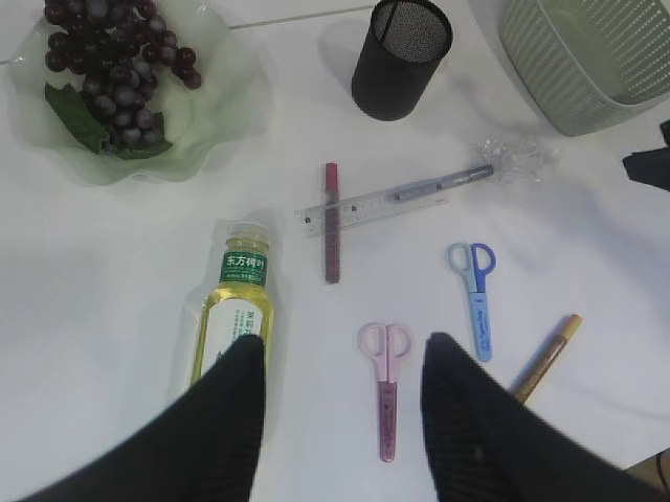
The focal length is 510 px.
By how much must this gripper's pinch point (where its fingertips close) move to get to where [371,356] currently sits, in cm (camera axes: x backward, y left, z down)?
(-37.4, -3.2, 8.6)

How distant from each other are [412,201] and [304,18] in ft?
0.842

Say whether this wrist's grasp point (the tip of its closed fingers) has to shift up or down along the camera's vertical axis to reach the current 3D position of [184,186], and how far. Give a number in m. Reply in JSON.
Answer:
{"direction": "up", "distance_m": 0.079}

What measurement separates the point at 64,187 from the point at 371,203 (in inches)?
11.82

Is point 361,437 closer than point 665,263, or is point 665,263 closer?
point 361,437

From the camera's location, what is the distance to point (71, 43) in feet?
1.531

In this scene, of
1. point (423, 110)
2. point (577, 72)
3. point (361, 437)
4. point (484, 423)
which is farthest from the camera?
point (423, 110)

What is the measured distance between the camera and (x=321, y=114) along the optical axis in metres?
0.573

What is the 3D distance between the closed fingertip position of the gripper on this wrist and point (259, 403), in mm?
22

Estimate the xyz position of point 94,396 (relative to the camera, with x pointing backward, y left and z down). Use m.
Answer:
(-0.444, 0.205, 0.140)

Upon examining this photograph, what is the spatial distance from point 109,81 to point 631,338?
58.4 cm

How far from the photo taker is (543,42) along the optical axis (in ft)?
1.860

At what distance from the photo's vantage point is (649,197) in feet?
2.017

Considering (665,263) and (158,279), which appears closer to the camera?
(158,279)

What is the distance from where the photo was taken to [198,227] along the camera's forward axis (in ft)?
1.663

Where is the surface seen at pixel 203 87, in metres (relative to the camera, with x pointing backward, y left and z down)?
(-0.552, 0.141, -0.156)

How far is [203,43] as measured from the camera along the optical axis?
0.535m

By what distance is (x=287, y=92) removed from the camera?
0.575 m

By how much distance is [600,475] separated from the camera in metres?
0.067

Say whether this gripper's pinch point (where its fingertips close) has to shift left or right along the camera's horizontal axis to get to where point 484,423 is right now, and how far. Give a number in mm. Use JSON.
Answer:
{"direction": "right", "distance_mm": 21}

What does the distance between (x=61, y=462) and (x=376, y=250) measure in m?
0.334

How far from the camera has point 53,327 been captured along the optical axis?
45.5cm

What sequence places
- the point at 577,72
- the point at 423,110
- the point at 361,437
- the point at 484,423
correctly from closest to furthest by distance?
the point at 484,423
the point at 361,437
the point at 577,72
the point at 423,110

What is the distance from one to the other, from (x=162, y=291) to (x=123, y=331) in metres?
0.048

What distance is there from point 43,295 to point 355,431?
30.5 cm

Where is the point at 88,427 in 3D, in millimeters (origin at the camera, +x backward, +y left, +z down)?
(-435, 207, 162)

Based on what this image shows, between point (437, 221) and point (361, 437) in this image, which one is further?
point (437, 221)
